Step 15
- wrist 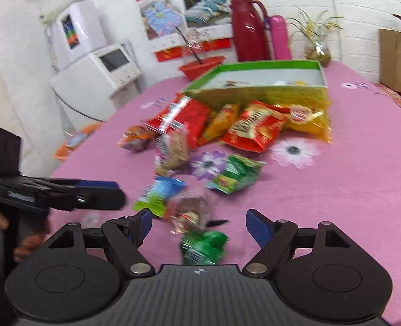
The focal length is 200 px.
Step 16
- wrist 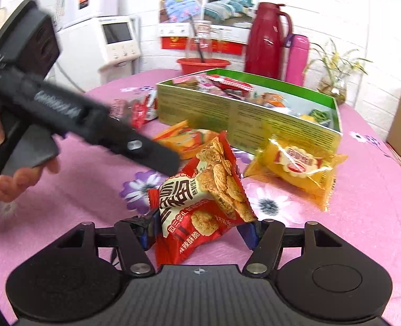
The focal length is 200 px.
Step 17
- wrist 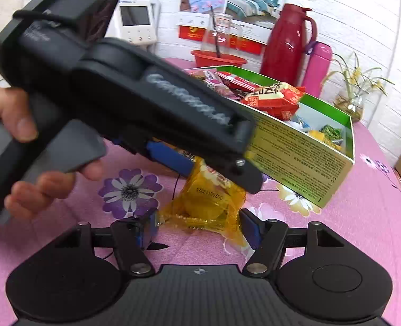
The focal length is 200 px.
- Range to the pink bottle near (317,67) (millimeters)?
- 421 mm from the camera.
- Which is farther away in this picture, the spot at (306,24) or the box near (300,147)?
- Farther: the spot at (306,24)
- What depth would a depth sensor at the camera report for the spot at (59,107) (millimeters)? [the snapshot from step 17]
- It's about 89 mm away.
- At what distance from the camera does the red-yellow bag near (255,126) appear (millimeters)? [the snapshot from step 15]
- 261 mm or so.
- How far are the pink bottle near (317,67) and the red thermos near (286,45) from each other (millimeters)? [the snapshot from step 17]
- Straight line: 116 mm.
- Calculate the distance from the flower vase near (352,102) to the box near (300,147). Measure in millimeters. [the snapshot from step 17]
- ~467 mm
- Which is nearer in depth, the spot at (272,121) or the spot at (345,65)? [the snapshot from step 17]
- The spot at (272,121).
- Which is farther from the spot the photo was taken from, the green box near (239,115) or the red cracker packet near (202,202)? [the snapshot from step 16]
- I'd go with the green box.
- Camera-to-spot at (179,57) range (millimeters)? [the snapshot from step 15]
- Roughly 807 mm from the viewpoint.
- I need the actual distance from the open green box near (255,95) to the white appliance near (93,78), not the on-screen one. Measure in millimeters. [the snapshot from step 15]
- It comes to 747 mm.
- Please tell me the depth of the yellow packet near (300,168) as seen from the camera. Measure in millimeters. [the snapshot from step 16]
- Close to 180 mm.
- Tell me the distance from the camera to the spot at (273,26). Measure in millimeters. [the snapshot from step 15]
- Approximately 501 mm.
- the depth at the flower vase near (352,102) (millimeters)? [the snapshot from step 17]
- Close to 441 mm.
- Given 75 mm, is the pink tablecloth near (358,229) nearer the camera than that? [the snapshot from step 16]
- no
